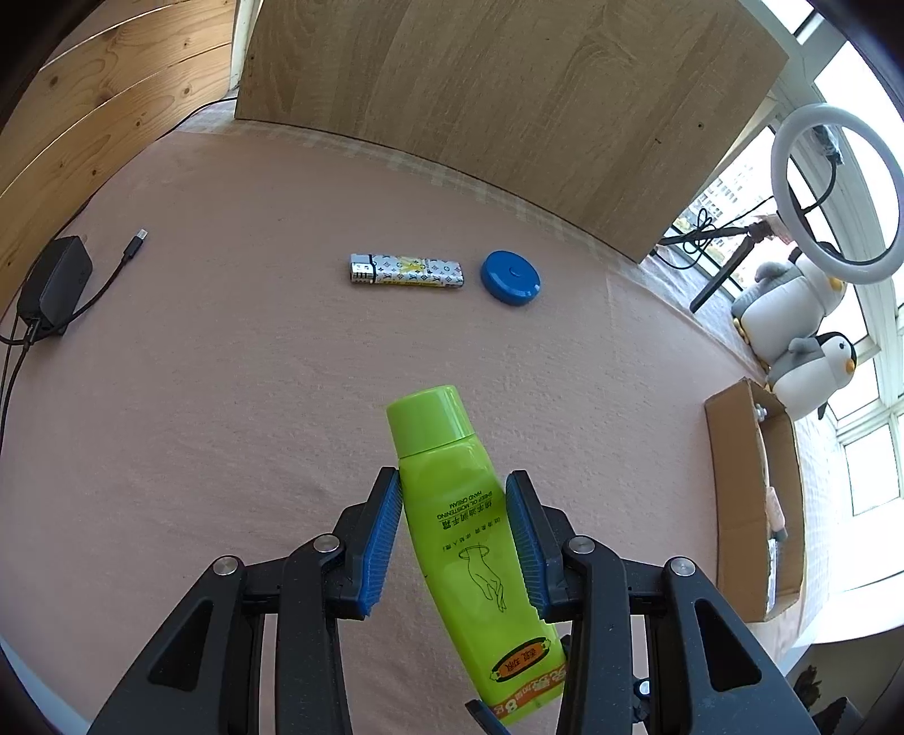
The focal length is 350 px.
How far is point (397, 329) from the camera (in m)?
0.231
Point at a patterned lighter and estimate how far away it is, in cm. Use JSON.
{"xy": [407, 271], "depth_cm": 24.1}
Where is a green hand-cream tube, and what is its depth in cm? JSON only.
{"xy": [468, 536], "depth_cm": 10.8}
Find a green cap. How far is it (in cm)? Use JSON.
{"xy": [429, 422], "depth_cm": 12.1}
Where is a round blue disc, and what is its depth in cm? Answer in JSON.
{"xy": [509, 277], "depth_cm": 27.3}
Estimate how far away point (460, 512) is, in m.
0.111
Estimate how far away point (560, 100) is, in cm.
26.4
